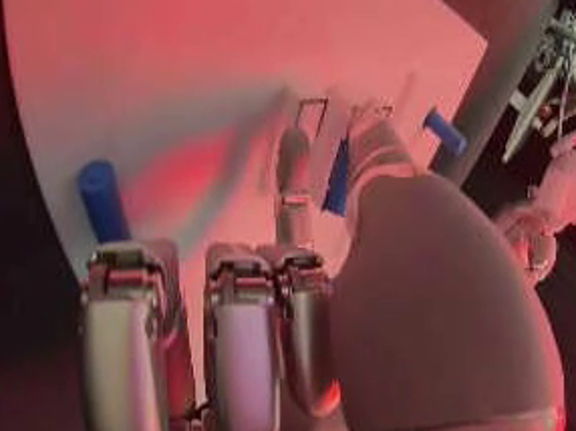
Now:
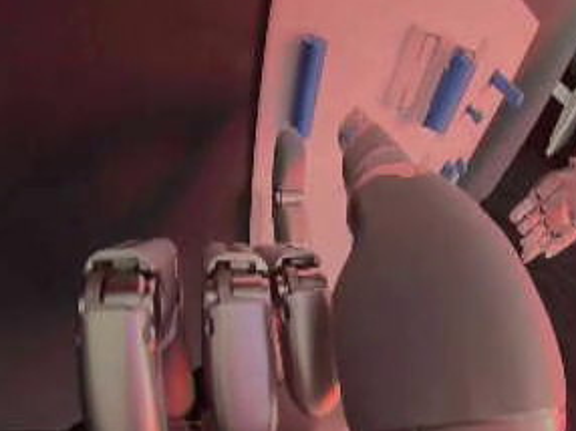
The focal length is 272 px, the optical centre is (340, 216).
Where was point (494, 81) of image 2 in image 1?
[429, 123]
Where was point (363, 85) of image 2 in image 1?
[218, 190]
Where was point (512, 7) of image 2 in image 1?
[450, 31]
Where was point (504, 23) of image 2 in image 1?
[440, 52]
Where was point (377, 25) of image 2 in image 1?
[217, 111]
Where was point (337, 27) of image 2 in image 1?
[145, 139]
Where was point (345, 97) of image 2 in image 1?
[193, 212]
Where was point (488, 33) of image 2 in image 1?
[416, 69]
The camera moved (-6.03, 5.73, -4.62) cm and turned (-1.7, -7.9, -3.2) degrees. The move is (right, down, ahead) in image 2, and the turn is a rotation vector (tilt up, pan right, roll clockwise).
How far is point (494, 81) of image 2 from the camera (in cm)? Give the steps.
Match in image 1: (429, 123)
Lens distortion: too large to triangulate
Estimated depth ~ 28.3 cm
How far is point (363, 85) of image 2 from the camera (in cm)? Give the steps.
Match in image 1: (218, 190)
Lens distortion: too large to triangulate
Estimated depth ~ 18.6 cm
